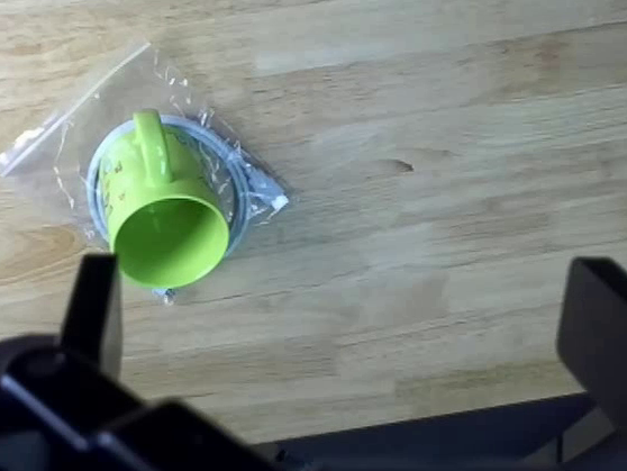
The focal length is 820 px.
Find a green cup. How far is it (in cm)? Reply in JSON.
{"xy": [165, 218], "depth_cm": 65.8}
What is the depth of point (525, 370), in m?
0.796
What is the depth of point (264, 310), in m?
0.740
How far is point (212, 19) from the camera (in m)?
0.618
